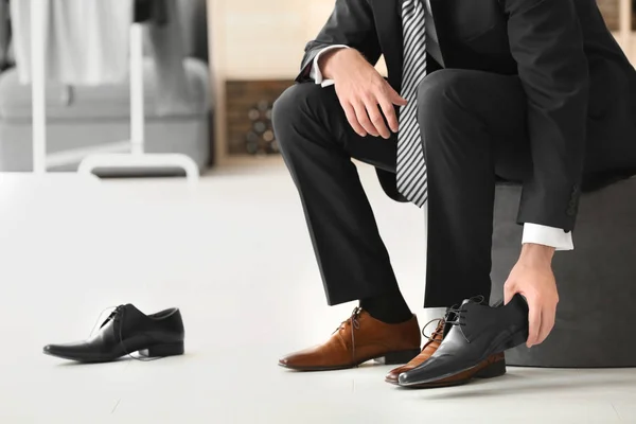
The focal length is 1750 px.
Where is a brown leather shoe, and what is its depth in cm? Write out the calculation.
Position in the image: (359, 345)
Opposite edges: (279, 361), (419, 332)
Span in the image = sqrt((419 - 279)^2 + (361 - 332)^2) = 143 px
Real span ≈ 28.6 cm
Depth = focal length * real span / span in the image = 1750 * 28.6 / 143 = 350.0 cm
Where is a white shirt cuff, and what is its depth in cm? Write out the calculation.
Position in the image: (547, 236)
Opposite edges: (524, 230), (572, 243)
Span in the image = sqrt((572 - 524)^2 + (243 - 230)^2) = 50 px
Real span ≈ 9.1 cm
Depth = focal length * real span / span in the image = 1750 * 9.1 / 50 = 318.5 cm
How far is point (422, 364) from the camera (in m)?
3.24
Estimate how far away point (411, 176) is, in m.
3.48
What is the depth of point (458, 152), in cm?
326.1
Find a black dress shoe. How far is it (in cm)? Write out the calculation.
Position in the image: (127, 337)
Opposite edges: (46, 353), (182, 327)
Span in the image = sqrt((182 - 46)^2 + (353 - 327)^2) = 138 px
Real span ≈ 29.0 cm
Depth = focal length * real span / span in the image = 1750 * 29.0 / 138 = 367.8 cm
